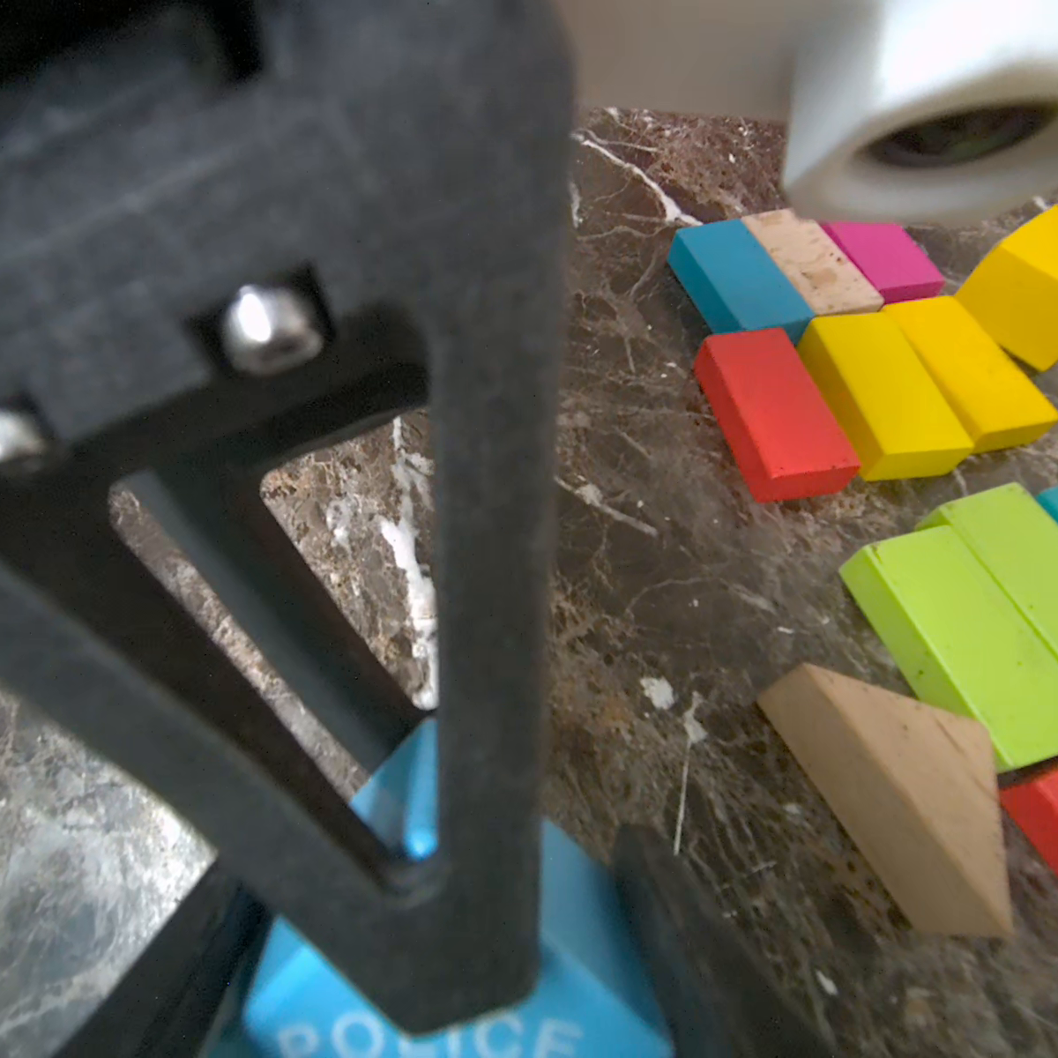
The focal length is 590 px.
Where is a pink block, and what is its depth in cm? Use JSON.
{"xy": [882, 251], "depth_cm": 24.2}
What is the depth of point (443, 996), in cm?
6.0
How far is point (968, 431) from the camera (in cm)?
20.2
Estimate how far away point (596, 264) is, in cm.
26.2
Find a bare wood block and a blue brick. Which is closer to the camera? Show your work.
Bare wood block: pixel (895, 758), depth ≈ 13.1 cm
Blue brick: pixel (736, 284), depth ≈ 23.4 cm
Depths: 13.1 < 23.4
Closer: bare wood block
